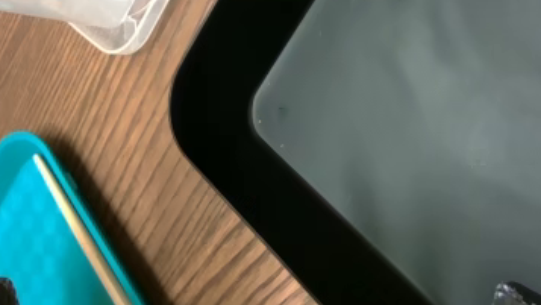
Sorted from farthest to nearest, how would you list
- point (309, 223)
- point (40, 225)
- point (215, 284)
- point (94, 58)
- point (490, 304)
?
point (40, 225) → point (94, 58) → point (215, 284) → point (309, 223) → point (490, 304)

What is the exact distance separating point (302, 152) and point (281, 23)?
0.175ft

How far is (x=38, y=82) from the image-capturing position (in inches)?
12.30

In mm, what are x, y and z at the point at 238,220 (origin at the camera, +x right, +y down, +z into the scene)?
(-15, 31, 224)

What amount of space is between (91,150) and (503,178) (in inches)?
8.44

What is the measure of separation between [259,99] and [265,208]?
5.5 cm

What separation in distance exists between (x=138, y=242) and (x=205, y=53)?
0.398 ft

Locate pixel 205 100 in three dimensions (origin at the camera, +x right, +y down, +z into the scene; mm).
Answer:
(-26, -21, 195)

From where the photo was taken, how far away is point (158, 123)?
0.25 metres

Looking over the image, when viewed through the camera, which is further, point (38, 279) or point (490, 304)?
point (38, 279)

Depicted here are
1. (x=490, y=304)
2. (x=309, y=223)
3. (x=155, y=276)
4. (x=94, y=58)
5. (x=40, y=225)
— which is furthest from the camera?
(x=40, y=225)

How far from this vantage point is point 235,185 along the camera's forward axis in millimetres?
181

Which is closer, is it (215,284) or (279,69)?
(279,69)

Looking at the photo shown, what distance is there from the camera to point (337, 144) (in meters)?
0.20

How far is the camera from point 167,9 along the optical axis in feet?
0.82

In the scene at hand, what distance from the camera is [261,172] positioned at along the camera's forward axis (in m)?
0.20

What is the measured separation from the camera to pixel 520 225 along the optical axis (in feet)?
0.53

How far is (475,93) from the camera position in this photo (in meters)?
0.17

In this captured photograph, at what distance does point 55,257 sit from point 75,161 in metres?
0.06

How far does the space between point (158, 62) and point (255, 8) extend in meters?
0.09

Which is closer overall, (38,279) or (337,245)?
(337,245)

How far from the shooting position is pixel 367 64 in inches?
7.45

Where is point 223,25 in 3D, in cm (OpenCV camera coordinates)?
(-1.8, -4.8, 18.1)
